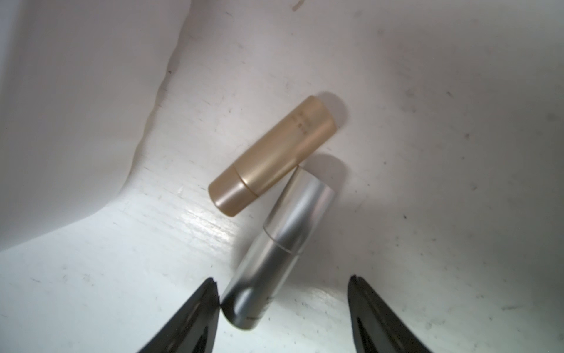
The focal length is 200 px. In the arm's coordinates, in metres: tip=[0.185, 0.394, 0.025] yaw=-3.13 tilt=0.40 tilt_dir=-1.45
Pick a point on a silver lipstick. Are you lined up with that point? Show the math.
Silver lipstick: at (275, 244)
Where the gripper would land: (284, 287)
Gap right in the picture: about -0.004 m
Gap up in the picture: about 0.021 m
Picture right, in the arm's axes = (cos(yaw), sin(yaw)) = (cos(-3.13), sin(-3.13)) = (-1.000, -0.012)
Picture up, in the arm's axes = (-sin(yaw), cos(yaw)) = (0.012, -1.000)
Move = gap right * picture right + gap up * picture up = -0.004 * (-1.000, -0.012) + 0.021 * (0.012, -1.000) = (0.004, -0.021) m
New position = tip + move = (0.185, 0.394) + (0.004, -0.021) = (0.189, 0.373) m
Length of the move = sqrt(0.004^2 + (-0.021)^2) = 0.021 m
Lined up (within 0.02 m)? 0.021 >= 0.02, so no
